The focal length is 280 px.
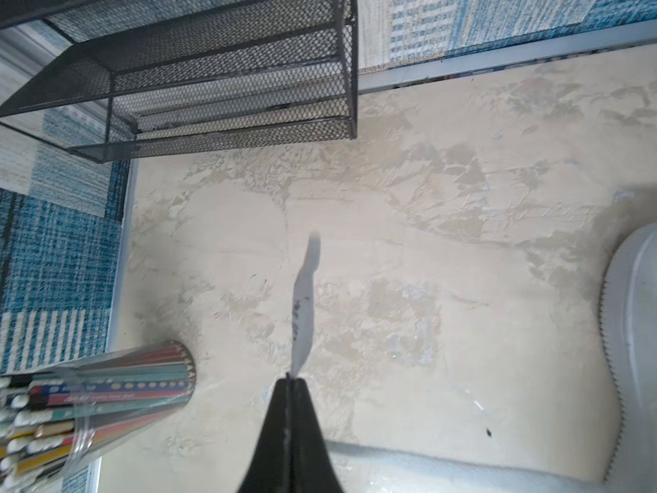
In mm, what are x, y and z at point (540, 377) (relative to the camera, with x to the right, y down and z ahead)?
(190, 111, 284)

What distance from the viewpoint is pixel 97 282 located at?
1.337 ft

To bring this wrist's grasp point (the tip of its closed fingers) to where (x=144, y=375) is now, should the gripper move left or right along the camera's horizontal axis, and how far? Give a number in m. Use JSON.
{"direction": "left", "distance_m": 0.182}

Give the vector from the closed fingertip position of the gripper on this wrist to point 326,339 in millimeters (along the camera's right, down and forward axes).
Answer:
(9, 51, 225)

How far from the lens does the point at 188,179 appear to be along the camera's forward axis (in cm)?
38.3

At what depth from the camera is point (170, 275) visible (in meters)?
0.365

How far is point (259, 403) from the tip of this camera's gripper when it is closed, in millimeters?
267

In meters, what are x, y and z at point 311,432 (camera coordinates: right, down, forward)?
(-0.005, 0.044, 0.071)

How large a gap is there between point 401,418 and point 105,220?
20.18 inches

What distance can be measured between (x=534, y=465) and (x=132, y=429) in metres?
0.374

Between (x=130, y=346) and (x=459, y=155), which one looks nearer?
(x=459, y=155)

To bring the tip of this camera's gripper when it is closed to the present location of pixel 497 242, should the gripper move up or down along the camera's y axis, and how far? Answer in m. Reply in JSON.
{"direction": "up", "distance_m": 0.053}

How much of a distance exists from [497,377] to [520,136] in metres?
0.230

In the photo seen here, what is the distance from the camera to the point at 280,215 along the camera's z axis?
1.148 ft

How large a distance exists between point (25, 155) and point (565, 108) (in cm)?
63.9

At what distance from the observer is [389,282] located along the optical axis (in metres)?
0.317

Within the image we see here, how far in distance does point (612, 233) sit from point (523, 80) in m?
0.168

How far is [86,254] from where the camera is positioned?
0.390m

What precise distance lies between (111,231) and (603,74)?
0.677m

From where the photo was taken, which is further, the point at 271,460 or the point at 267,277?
the point at 267,277

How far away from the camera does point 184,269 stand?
36.2 centimetres

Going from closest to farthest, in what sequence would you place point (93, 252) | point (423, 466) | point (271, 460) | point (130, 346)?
point (271, 460)
point (423, 466)
point (130, 346)
point (93, 252)

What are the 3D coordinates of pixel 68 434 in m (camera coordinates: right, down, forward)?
(-0.200, 0.136, 0.190)

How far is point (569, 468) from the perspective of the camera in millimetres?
272

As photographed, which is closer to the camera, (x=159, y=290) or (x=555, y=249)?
(x=555, y=249)

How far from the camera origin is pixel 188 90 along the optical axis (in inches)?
15.33

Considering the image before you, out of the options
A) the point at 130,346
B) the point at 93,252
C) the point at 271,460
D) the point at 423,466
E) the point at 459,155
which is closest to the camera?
the point at 271,460
